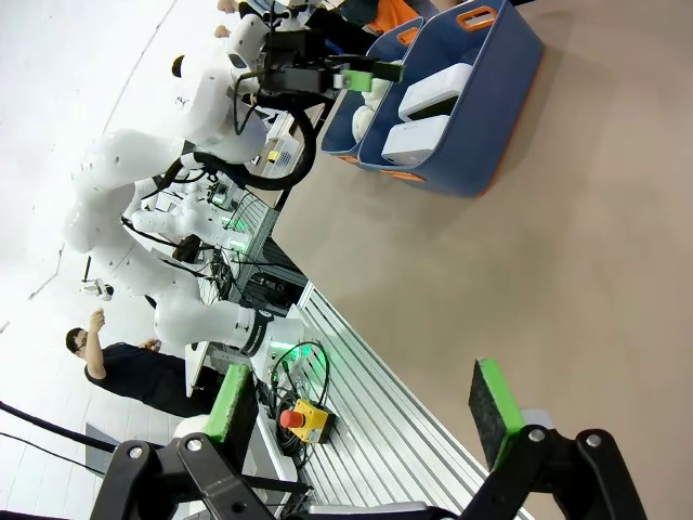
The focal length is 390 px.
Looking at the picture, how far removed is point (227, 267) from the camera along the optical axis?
2.465m

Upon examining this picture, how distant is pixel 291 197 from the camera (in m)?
1.129

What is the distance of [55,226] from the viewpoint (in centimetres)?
405.0

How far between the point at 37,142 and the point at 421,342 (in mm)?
5498

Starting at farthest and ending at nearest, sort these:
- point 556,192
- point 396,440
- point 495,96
point 396,440
point 495,96
point 556,192

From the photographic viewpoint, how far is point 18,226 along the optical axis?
12.308 feet

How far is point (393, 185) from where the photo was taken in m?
0.639

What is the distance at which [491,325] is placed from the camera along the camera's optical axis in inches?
14.64

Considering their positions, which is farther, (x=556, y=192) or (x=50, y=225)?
(x=50, y=225)

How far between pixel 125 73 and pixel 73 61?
0.802 m

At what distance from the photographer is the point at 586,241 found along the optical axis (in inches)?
12.06

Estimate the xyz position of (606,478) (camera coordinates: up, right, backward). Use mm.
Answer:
(-50, 61, -68)

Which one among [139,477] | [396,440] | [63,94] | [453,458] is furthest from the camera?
[63,94]

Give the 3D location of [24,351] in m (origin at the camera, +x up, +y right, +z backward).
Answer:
(-0.925, -3.547, -3.198)

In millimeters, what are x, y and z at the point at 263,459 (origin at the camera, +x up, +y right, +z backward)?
(-490, -213, -905)

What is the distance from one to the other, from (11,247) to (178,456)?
18.430ft

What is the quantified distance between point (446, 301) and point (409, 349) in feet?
0.243

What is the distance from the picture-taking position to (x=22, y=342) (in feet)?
10.649

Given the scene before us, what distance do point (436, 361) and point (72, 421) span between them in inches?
164.11

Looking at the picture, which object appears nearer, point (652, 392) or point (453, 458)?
point (652, 392)

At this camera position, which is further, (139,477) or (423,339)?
(423,339)

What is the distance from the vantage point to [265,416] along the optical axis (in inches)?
40.49

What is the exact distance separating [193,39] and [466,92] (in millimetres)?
5497
